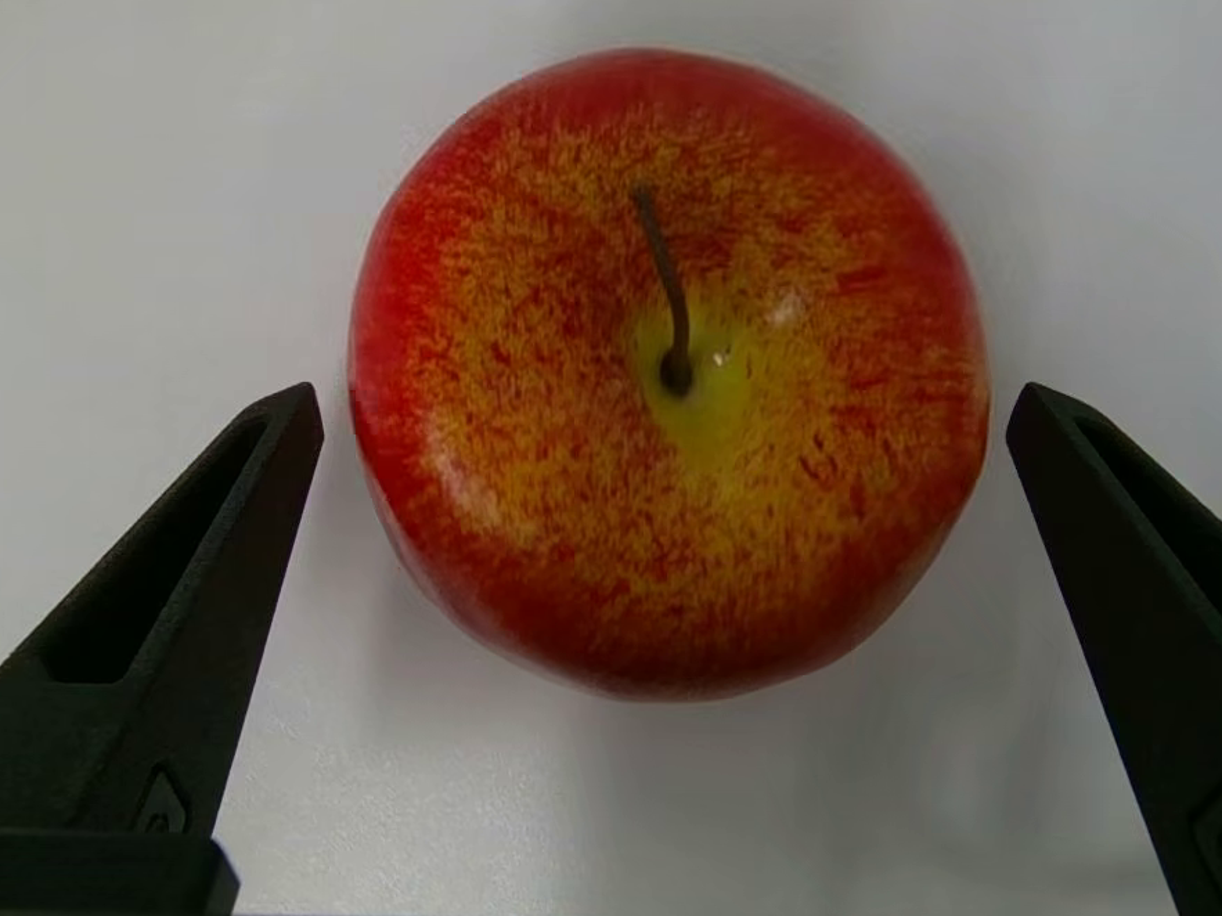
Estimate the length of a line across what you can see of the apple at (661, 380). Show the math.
Physical size ≈ 8.1 cm
Endpoints: (522, 660), (805, 93)
Apparent size = √((805 − 522)² + (660 − 93)²) = 634 px
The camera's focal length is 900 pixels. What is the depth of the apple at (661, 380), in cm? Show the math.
Distance from the camera = focal length × physical size ÷ apparent size = 900 × 8.1 ÷ 634 = 11.5 cm
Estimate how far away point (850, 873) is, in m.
0.15
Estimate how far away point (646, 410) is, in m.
0.10
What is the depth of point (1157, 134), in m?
0.19
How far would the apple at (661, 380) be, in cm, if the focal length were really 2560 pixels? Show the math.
Distance from the camera = focal length × physical size ÷ apparent size = 2560 × 8.1 ÷ 634 = 32.7 cm
